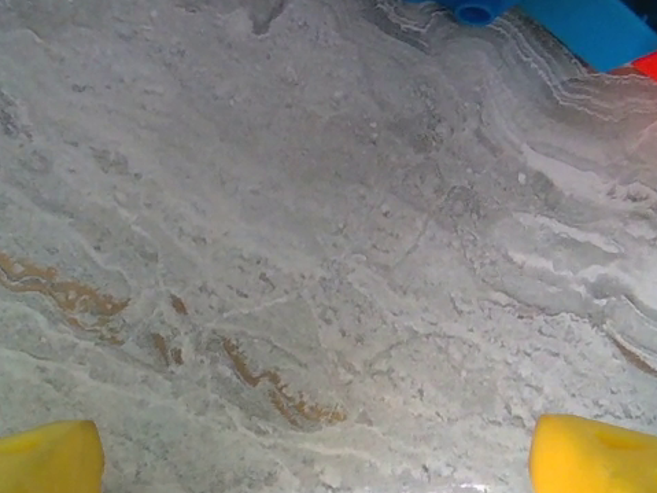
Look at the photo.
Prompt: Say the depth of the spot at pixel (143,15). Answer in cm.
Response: The spot at pixel (143,15) sits about 11.2 cm away.

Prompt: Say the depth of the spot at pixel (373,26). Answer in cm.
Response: The spot at pixel (373,26) sits about 12.6 cm away.

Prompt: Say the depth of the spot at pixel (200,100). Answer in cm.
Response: The spot at pixel (200,100) sits about 11.5 cm away.

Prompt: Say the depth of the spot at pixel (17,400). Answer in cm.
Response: The spot at pixel (17,400) sits about 10.4 cm away.

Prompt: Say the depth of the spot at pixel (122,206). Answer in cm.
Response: The spot at pixel (122,206) sits about 11.0 cm away.

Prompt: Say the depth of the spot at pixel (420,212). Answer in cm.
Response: The spot at pixel (420,212) sits about 12.9 cm away.

